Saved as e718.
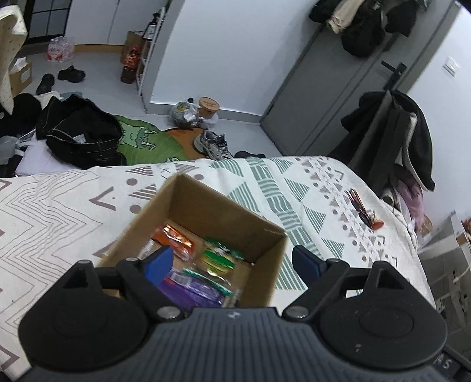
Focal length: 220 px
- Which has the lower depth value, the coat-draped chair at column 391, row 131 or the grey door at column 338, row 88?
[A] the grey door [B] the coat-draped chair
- B
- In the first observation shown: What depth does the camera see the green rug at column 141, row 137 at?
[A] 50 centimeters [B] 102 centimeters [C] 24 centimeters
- B
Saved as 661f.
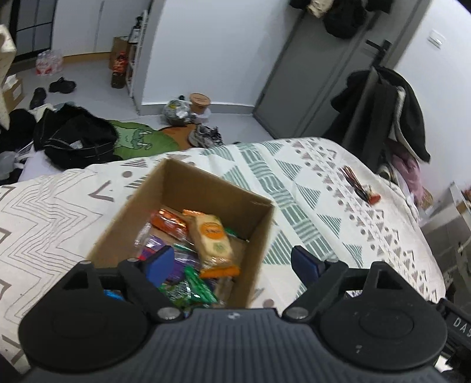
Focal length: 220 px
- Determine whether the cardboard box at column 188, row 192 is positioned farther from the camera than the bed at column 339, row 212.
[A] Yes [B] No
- B
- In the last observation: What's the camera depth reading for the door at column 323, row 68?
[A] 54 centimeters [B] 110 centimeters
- B
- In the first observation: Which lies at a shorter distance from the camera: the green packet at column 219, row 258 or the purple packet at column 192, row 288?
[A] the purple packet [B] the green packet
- A
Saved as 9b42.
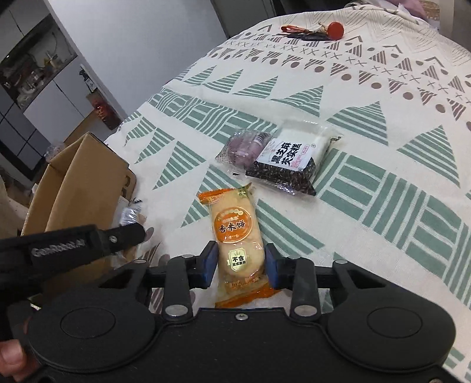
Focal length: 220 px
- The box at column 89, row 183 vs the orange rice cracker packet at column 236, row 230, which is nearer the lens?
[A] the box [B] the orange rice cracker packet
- B
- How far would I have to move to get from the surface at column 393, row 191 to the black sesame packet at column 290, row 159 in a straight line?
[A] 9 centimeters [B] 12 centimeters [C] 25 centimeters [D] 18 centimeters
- A
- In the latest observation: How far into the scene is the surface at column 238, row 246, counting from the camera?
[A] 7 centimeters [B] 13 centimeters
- B
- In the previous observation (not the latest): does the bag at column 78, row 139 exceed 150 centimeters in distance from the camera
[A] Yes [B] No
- B
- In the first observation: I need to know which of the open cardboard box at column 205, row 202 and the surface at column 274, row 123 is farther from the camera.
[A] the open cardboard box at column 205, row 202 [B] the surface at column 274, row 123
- B
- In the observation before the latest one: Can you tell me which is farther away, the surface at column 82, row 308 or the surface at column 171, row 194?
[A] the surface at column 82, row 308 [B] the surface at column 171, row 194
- B
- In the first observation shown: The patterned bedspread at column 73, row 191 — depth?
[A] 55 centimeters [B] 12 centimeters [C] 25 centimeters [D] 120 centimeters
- C
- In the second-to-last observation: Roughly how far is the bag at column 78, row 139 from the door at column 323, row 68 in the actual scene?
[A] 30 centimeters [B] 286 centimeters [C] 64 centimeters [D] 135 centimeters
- D
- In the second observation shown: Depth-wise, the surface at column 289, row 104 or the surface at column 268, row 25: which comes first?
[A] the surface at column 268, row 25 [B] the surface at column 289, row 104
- A
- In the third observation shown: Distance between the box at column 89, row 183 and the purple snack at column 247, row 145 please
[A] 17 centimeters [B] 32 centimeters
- A
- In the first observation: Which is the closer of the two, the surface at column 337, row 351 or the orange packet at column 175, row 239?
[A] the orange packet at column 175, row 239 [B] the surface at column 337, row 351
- B
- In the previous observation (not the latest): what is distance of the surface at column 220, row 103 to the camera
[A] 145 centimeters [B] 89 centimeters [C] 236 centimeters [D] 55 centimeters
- A
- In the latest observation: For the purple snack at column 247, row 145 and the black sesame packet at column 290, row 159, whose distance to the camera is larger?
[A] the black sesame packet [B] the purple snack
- B
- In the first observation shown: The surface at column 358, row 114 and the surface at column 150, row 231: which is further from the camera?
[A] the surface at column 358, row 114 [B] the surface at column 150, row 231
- A
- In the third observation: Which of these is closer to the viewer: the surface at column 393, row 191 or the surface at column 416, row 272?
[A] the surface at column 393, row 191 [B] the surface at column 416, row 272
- B
